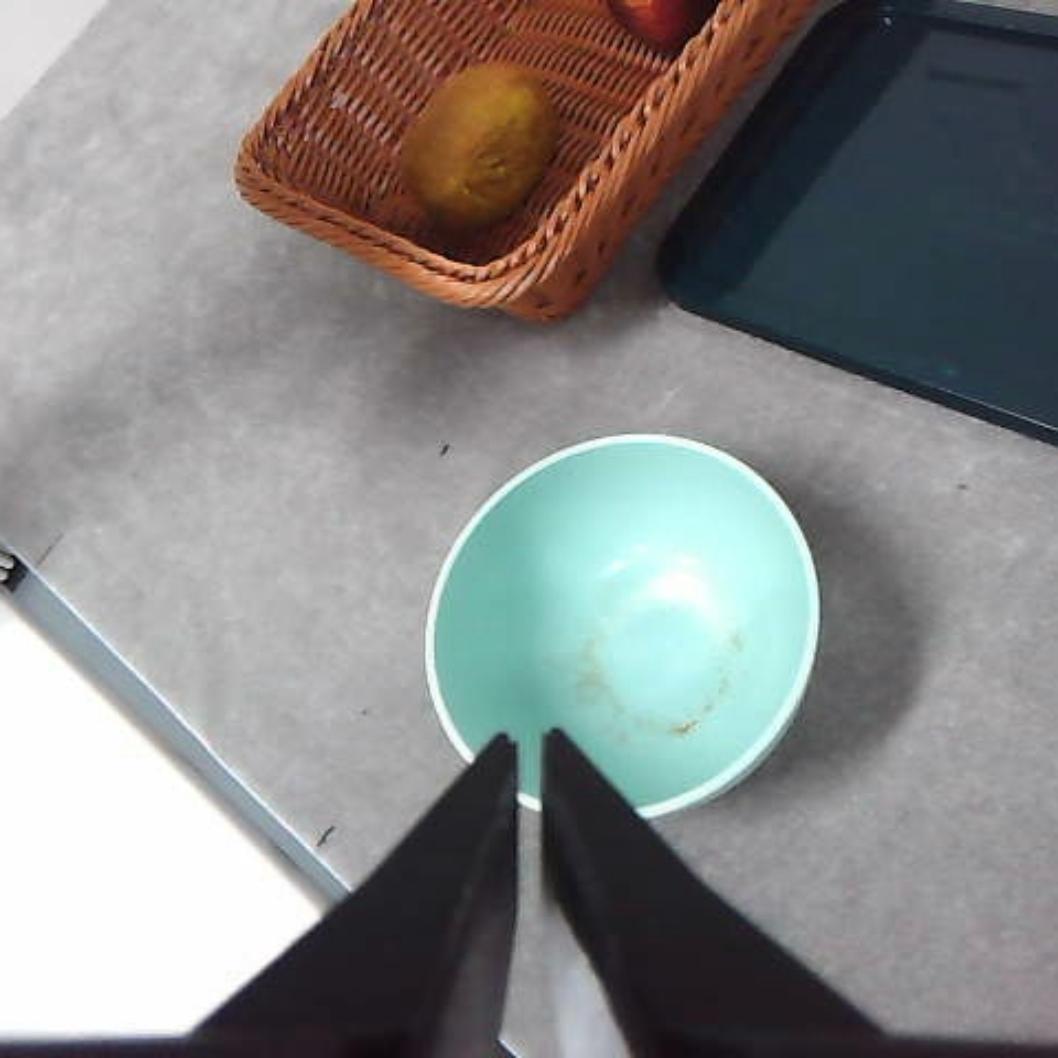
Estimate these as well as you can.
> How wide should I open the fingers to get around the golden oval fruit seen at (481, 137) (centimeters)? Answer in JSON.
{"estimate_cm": 5.6}
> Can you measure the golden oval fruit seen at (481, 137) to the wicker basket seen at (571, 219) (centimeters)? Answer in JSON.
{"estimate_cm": 8.2}
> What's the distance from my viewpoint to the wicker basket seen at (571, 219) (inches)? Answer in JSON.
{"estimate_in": 14.0}
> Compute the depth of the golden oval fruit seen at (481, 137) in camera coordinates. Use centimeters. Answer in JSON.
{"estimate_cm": 41.0}
